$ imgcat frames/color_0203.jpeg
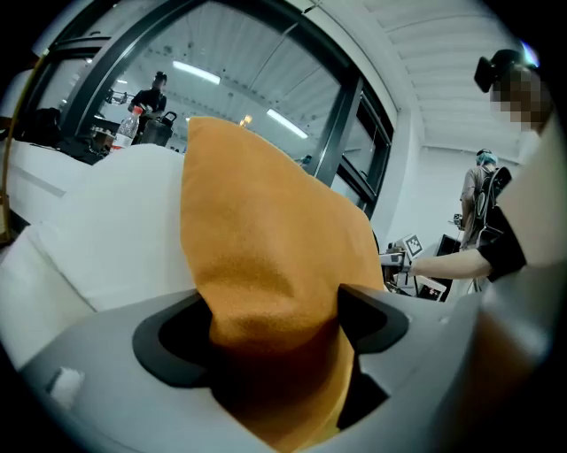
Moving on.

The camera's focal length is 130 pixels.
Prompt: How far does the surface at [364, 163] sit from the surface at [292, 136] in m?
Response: 3.02

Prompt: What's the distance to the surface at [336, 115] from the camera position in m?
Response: 0.93

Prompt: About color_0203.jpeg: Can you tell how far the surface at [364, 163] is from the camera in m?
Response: 1.49

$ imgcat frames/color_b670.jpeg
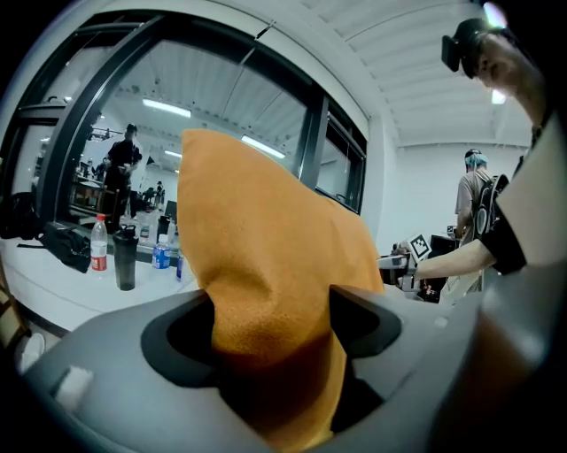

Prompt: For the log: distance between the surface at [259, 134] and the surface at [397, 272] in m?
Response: 3.59

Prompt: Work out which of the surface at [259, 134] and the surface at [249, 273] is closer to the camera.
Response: surface at [249, 273]

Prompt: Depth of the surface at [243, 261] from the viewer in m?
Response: 0.08

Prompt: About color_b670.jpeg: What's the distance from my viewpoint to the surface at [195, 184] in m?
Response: 0.09

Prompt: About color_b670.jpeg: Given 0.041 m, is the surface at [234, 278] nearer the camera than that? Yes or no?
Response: No

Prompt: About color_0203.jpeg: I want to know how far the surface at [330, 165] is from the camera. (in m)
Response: 0.87

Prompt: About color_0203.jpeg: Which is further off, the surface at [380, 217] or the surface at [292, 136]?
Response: surface at [292, 136]

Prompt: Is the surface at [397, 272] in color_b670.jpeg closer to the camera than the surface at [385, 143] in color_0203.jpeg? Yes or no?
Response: Yes

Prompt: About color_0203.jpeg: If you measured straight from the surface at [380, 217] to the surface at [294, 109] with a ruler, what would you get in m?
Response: 2.96

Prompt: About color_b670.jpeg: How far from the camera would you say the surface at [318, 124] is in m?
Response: 0.95

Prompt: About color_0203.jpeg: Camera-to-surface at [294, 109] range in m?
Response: 2.45

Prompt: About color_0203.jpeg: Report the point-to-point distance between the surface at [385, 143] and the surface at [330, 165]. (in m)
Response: 1.17

